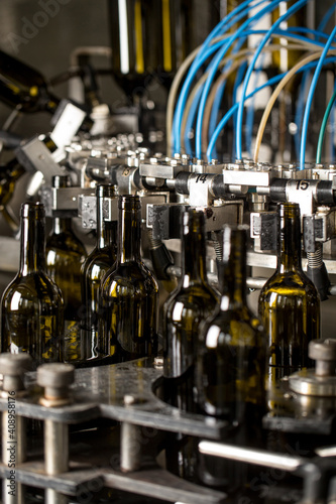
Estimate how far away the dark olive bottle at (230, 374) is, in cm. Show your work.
Opposite edges: (230, 227), (230, 490)
Actual span ~ 28.0 cm
Apparent span = 490 - 227 = 263 px
Focal length ~ 1370 px
Distance = focal length * actual span / apparent span = 1370 * 28.0 / 263 = 145.9 cm
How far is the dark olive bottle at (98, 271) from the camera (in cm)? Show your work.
Opposite edges: (112, 185), (83, 358)
Actual span ~ 23.4 cm
Apparent span = sqrt((112 - 83)**2 + (358 - 185)**2) = 175 px
Distance = focal length * actual span / apparent span = 1370 * 23.4 / 175 = 183.2 cm
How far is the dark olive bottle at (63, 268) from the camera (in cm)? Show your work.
Opposite edges: (66, 175), (65, 360)
Actual span ~ 27.2 cm
Apparent span = sqrt((66 - 65)**2 + (360 - 175)**2) = 185 px
Distance = focal length * actual span / apparent span = 1370 * 27.2 / 185 = 201.4 cm
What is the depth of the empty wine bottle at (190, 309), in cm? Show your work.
Opposite edges: (204, 214), (166, 401)
Actual span ~ 21.4 cm
Apparent span = sqrt((204 - 166)**2 + (401 - 214)**2) = 191 px
Distance = focal length * actual span / apparent span = 1370 * 21.4 / 191 = 153.5 cm
